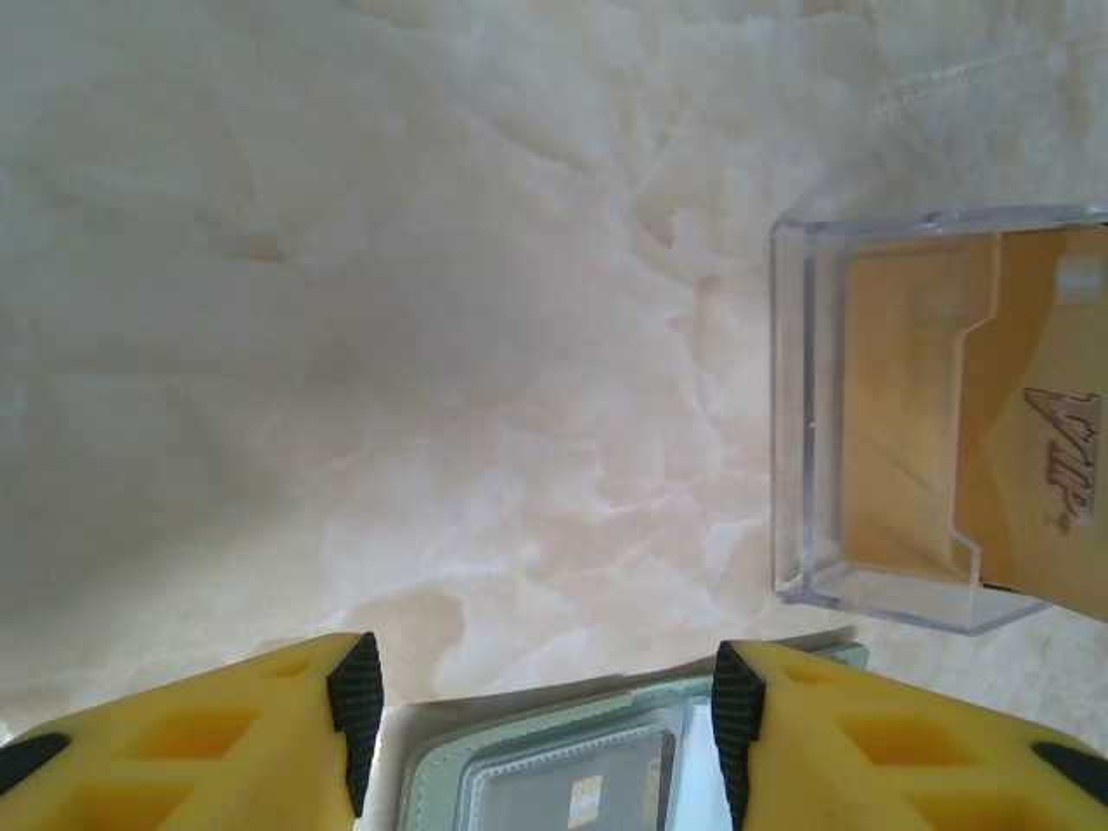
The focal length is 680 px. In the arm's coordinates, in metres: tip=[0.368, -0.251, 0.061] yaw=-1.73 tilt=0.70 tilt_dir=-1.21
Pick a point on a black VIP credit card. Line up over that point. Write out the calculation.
Black VIP credit card: pixel (601, 783)
Going straight down, the gripper lands at: (407, 575)
Gap right in the picture ≈ 0.040 m
Gap up in the picture ≈ -0.054 m
Picture right, in the arm's axes = (cos(yaw), sin(yaw)) = (cos(-1.73), sin(-1.73)) = (-0.159, -0.987)
Picture up, in the arm's axes = (-sin(yaw), cos(yaw)) = (0.987, -0.159)
Move = gap right · picture right + gap up · picture up = 0.040 · (-0.159, -0.987) + (-0.054) · (0.987, -0.159) = (-0.060, -0.031) m
Target = tip + move = (0.368, -0.251) + (-0.060, -0.031) = (0.308, -0.282) m
Length of the move = √((-0.060)² + (-0.031)²) = 0.068 m
Lined up before moving (within 0.02 m)? 0.068 ≥ 0.02, so no
